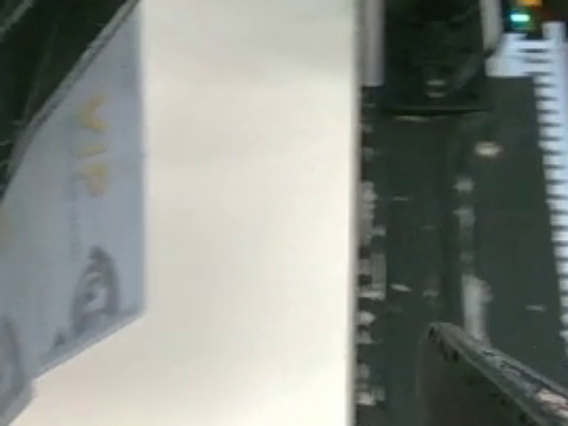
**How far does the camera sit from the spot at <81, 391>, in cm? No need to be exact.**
Approximately 51 cm.

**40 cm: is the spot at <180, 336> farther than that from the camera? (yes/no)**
Yes

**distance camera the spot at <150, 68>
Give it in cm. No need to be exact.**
About 65 cm.

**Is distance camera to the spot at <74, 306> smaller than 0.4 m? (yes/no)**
Yes

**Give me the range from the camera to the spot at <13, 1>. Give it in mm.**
Somewhere near 164 mm.

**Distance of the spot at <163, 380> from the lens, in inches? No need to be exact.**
20 in from the camera.

